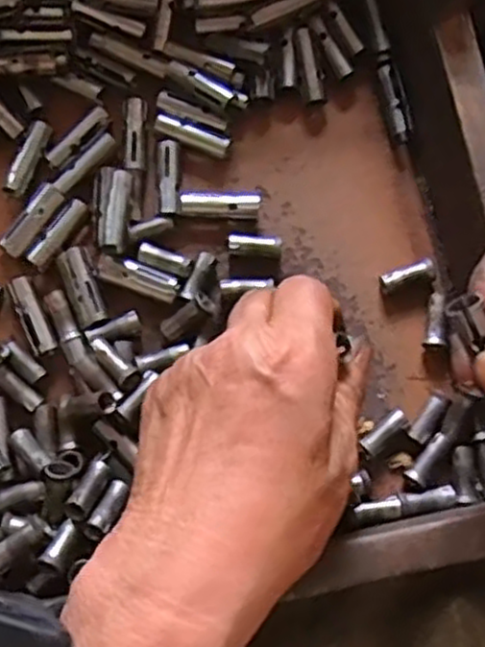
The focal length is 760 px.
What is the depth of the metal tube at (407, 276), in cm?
35.4
